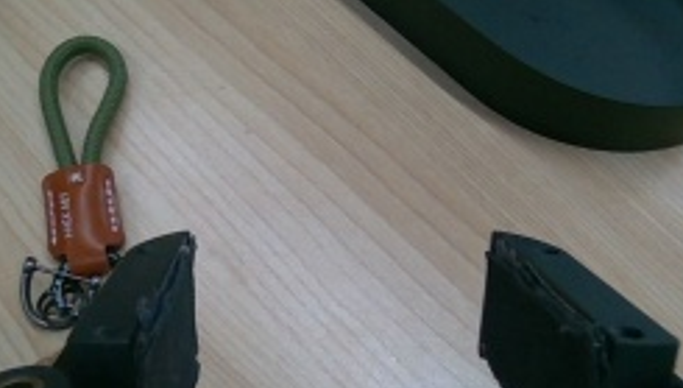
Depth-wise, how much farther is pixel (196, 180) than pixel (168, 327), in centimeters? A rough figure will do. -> Just about 15 cm.
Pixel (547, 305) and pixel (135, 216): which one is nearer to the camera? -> Pixel (547, 305) is the nearer one.
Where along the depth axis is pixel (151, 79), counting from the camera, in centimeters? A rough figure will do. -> It's 25 cm away.
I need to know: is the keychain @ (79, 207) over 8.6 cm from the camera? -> Yep.
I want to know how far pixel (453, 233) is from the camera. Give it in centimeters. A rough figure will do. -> It's 22 cm away.
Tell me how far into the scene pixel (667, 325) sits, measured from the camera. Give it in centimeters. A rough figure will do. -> About 21 cm.
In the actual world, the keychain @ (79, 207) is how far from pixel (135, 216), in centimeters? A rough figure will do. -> My estimate is 2 cm.
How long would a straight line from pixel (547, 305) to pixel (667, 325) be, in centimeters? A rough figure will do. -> I'd say 16 cm.
